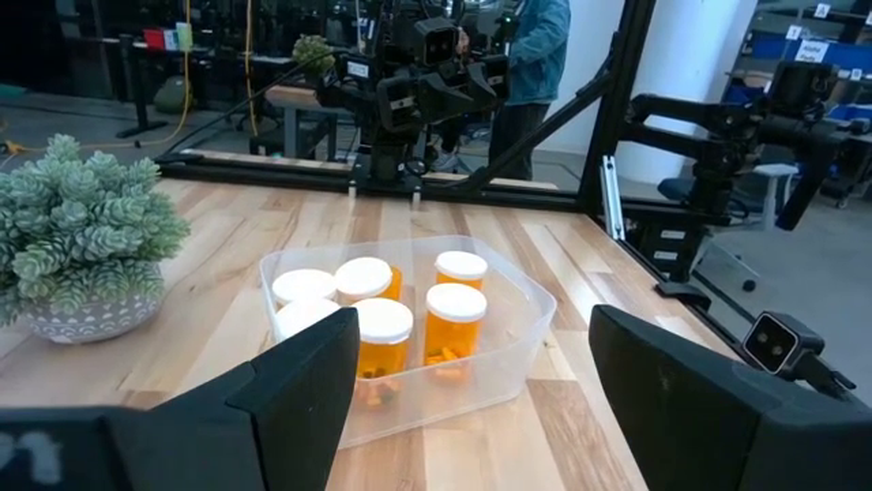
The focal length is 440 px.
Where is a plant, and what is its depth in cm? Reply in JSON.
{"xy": [91, 227], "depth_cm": 29.4}
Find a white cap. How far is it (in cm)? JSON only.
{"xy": [386, 321], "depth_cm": 31.1}
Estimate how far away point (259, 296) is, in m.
0.44
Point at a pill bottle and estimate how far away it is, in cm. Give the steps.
Location: (461, 266)
Edges: (435, 264), (486, 273)
Size in pixels = sqrt((486 - 435)^2 + (273 - 264)^2) = 52 px
Real size ≈ 4.6 cm
Distance from the camera = focal length * real size / size in pixels = 440 * 4.6 / 52 = 38.9 cm
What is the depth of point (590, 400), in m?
0.37
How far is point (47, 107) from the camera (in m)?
4.08
